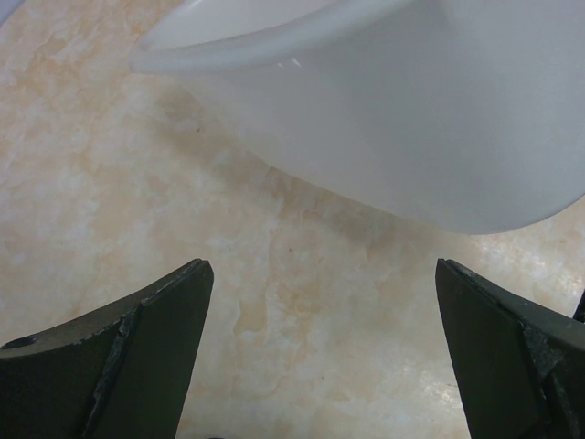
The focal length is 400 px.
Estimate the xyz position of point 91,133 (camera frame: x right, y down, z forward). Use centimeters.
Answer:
(-21.5, -9.3, 44.1)

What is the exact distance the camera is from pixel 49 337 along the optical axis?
8.1 cm

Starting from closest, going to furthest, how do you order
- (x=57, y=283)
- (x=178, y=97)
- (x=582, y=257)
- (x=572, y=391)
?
(x=572, y=391)
(x=582, y=257)
(x=57, y=283)
(x=178, y=97)

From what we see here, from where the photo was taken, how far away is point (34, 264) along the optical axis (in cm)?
40.4

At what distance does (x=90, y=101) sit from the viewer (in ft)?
1.488

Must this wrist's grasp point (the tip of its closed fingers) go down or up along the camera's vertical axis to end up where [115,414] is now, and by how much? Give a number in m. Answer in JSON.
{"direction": "down", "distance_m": 0.021}

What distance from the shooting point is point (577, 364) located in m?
0.063

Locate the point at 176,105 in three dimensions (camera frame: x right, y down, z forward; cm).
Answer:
(-12.4, -12.3, 43.6)

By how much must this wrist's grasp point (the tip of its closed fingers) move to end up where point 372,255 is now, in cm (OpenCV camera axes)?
(6.3, 1.4, 21.0)

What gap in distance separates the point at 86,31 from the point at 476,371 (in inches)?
21.62

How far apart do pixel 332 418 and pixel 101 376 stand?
0.289 m

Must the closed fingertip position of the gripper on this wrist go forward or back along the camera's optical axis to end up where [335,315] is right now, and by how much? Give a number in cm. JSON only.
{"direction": "forward", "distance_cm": 20.0}

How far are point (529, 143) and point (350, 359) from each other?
244 mm

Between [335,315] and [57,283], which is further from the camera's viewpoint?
[57,283]

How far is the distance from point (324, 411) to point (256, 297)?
11.3cm

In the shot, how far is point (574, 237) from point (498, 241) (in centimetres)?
6.8

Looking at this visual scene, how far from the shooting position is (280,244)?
37.5 cm

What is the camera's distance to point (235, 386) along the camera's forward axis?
0.344 metres

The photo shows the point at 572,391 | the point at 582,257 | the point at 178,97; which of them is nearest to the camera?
the point at 572,391

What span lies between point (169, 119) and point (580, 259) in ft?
1.395

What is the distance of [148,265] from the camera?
1.271 ft

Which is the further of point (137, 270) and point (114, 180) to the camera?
point (114, 180)

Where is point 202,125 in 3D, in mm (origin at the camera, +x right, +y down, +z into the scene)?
(-94, -99, 425)

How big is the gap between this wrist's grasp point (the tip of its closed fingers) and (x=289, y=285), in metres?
0.218

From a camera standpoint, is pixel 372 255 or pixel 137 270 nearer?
pixel 372 255

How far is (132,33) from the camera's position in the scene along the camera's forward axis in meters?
0.475

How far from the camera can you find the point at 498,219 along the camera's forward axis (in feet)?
0.580
